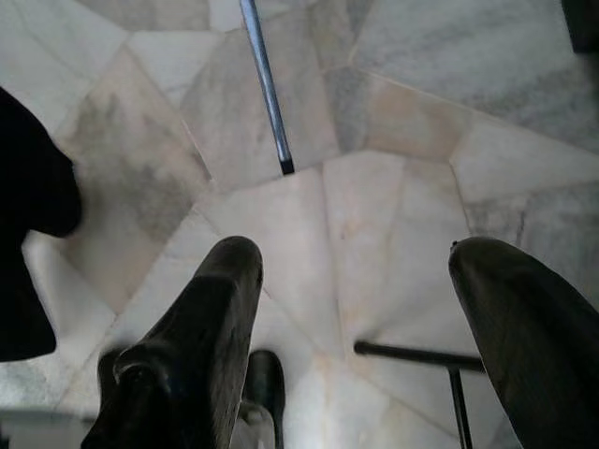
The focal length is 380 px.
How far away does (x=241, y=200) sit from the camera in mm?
690

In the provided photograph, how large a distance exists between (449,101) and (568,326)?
73.9 centimetres

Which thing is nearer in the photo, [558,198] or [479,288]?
[479,288]

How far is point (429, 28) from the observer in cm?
74.6

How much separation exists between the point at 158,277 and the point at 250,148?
0.286 meters

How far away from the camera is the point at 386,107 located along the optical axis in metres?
0.716

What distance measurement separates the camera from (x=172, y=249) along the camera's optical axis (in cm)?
67.7

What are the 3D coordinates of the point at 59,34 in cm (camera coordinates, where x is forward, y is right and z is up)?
(76.7, -48.6, 37.7)

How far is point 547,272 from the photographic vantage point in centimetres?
7.5

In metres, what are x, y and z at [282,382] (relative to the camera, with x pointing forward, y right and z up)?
(0.629, -0.028, -0.271)

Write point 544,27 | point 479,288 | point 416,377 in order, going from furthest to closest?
point 544,27
point 416,377
point 479,288

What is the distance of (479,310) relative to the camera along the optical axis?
86 millimetres

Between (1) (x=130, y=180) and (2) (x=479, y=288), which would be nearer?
(2) (x=479, y=288)

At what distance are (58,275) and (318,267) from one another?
0.464m

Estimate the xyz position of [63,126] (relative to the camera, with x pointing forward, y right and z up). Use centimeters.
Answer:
(72.9, -45.6, 18.0)

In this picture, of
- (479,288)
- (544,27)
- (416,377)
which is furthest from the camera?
(544,27)

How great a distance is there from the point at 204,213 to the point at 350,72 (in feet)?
1.271

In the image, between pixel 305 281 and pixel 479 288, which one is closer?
pixel 479 288

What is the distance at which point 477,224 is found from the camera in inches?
26.63

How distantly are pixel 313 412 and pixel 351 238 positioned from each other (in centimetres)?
30.0

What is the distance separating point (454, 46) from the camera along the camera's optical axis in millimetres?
741

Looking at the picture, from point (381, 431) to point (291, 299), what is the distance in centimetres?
26.1

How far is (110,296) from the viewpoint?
66.3 cm
